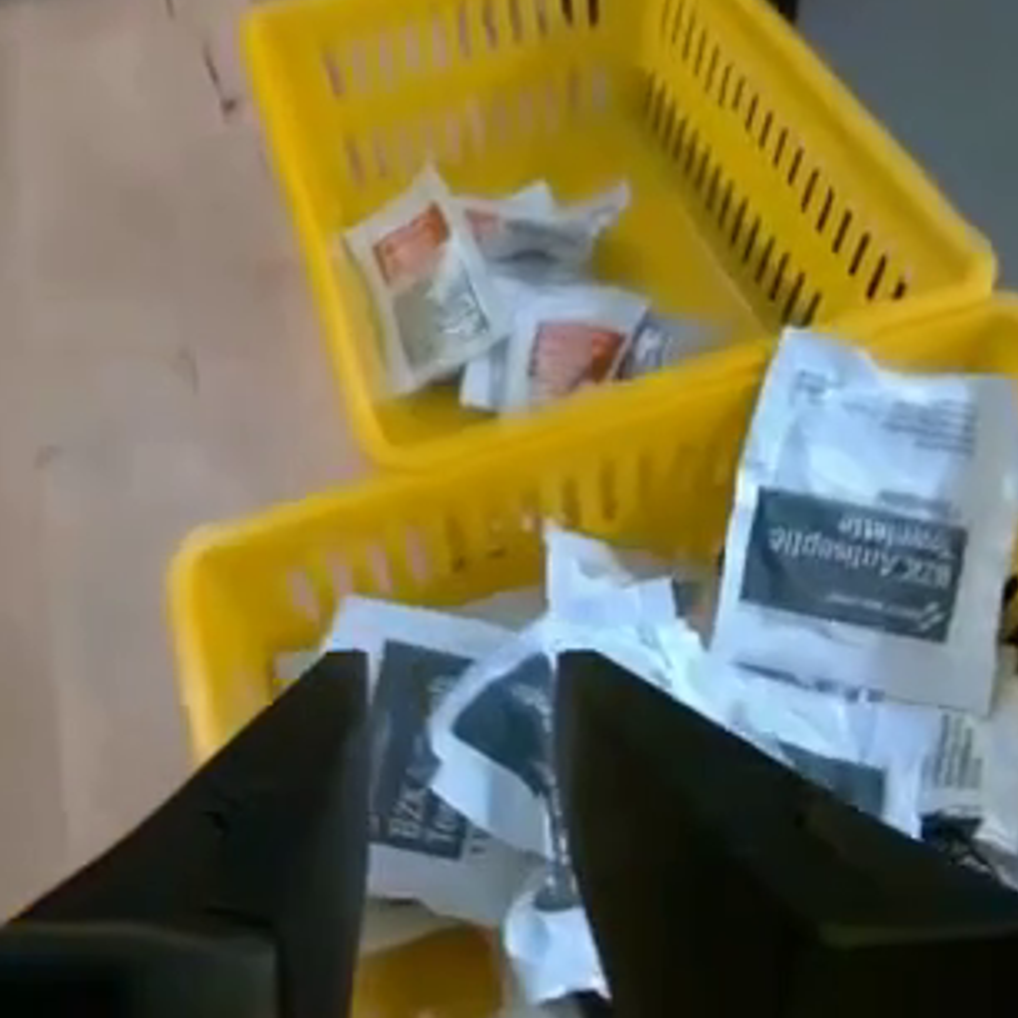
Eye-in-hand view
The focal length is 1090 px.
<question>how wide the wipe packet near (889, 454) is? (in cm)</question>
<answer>I'd put it at 4.6 centimetres.</answer>
